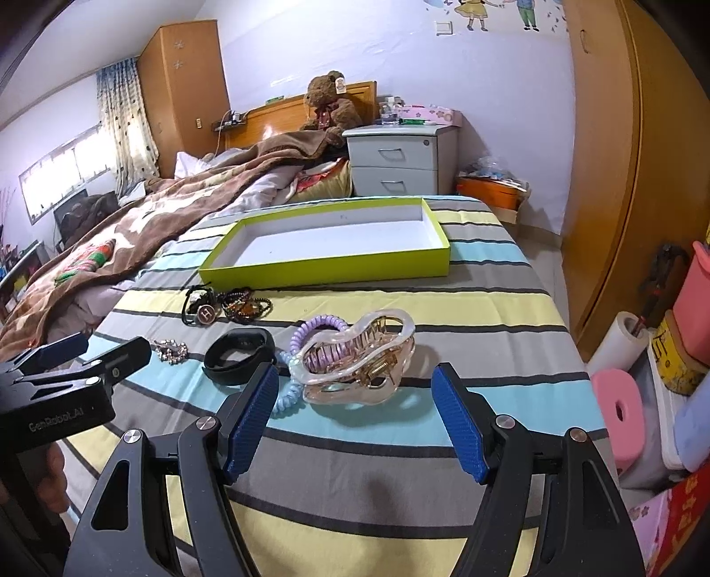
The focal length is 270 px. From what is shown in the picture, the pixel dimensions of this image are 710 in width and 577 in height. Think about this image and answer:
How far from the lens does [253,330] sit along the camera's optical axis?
212 millimetres

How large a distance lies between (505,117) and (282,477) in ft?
4.960

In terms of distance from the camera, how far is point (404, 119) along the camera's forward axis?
3.511ft

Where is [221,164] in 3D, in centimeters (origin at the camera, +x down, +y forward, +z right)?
(-75.3, 128.4, -74.7)

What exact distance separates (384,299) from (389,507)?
176 mm

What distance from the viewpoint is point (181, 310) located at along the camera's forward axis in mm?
279

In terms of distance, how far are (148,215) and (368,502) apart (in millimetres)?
1192

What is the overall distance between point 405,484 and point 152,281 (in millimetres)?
435

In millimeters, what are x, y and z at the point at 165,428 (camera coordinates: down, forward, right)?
(103, 160, -149)

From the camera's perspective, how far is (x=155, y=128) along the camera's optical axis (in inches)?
65.95

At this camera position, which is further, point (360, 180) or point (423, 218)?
point (360, 180)

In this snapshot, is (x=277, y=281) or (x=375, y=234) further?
(x=375, y=234)

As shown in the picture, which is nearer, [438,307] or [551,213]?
[438,307]

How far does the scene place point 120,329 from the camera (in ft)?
0.870

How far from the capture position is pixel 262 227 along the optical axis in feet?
1.295

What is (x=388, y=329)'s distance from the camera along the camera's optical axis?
0.222m

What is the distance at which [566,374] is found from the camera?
0.511 feet
